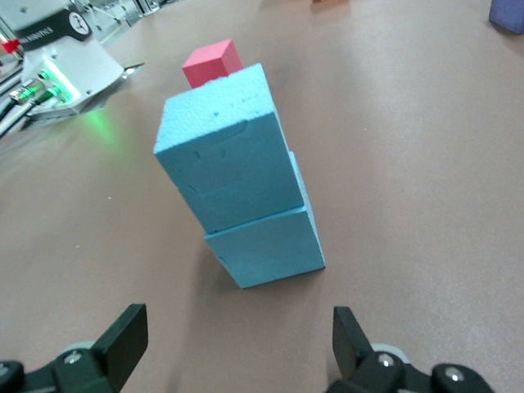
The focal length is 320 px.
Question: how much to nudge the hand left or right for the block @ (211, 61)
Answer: left by 5.5 cm

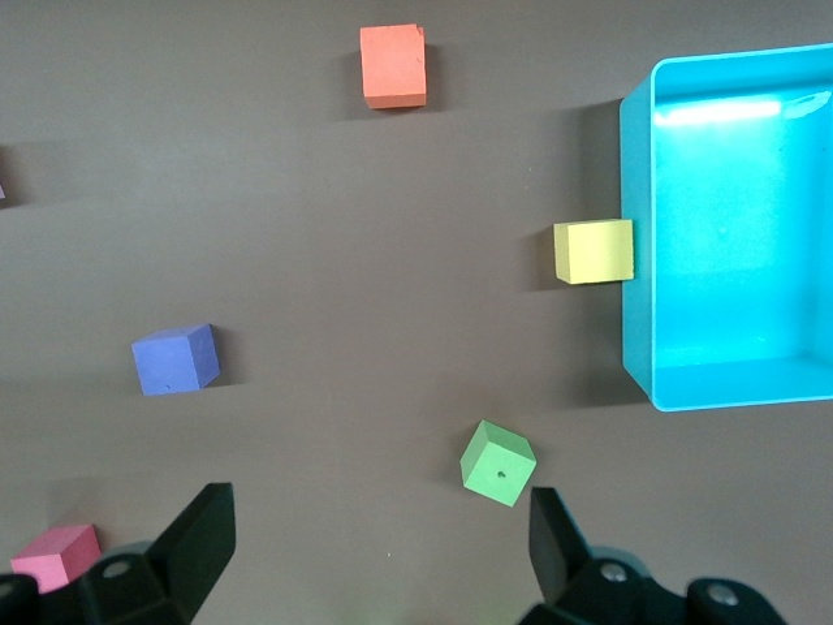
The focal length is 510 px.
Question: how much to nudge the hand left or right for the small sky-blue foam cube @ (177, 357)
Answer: left by 24.0 cm

